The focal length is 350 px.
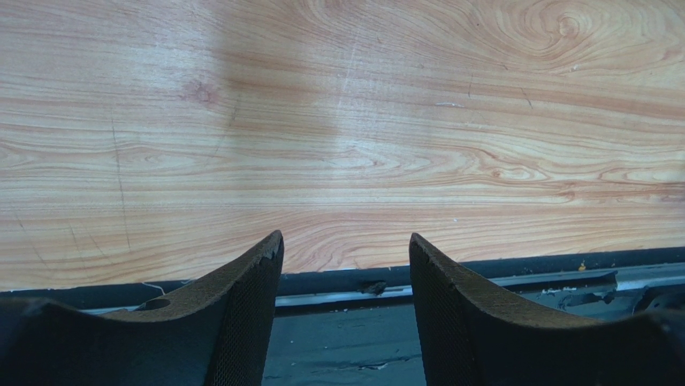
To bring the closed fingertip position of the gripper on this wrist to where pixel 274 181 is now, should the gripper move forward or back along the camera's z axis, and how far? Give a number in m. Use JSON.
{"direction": "forward", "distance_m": 0.048}

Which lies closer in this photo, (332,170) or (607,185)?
(332,170)

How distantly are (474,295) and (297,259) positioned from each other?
0.16m

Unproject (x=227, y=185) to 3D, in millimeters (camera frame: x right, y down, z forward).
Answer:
(-66, -6, 191)

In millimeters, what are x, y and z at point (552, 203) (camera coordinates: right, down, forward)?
(155, 6, 260)

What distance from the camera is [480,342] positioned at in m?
0.07

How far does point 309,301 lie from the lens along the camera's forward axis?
0.826 ft

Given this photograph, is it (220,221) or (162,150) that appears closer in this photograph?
(162,150)

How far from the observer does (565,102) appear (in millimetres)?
218

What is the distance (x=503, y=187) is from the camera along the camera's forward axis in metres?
0.24

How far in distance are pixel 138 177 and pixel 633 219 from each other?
1.214 feet

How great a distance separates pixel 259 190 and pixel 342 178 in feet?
0.16

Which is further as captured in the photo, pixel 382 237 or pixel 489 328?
pixel 382 237

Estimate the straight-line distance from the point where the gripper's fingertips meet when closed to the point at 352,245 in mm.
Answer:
85

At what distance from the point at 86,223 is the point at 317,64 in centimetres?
14.8

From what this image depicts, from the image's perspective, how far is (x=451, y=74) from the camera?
0.19 meters

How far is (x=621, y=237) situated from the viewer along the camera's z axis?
301 millimetres

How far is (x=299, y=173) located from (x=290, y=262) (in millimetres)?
63

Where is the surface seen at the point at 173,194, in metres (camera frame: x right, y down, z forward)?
(-0.094, -0.001, 0.186)

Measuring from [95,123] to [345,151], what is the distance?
0.404 ft

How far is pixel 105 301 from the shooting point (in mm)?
211

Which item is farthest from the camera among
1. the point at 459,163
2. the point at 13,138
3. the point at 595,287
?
the point at 595,287

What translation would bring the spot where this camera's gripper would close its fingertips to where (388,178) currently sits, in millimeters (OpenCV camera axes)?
(26, -30, 65)

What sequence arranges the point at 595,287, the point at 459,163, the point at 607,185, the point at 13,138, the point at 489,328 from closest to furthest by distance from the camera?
the point at 489,328
the point at 13,138
the point at 459,163
the point at 607,185
the point at 595,287

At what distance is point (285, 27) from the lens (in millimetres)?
161

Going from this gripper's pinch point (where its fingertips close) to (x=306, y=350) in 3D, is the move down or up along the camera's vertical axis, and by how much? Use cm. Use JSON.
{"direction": "down", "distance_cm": 10.1}

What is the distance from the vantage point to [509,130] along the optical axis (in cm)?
21.8
